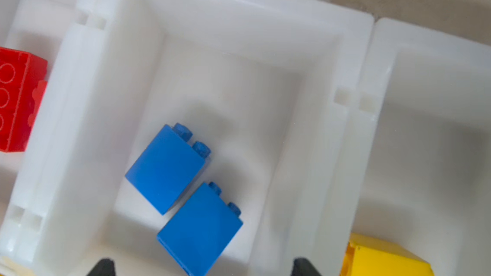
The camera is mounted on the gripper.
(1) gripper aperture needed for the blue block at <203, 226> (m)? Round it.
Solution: Just about 0.04 m.
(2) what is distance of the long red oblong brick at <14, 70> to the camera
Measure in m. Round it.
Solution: Its depth is about 0.20 m.
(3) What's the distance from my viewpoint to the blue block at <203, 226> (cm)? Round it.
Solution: 17 cm, roughly.
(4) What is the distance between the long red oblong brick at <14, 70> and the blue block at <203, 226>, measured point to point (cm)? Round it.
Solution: Looks like 16 cm.
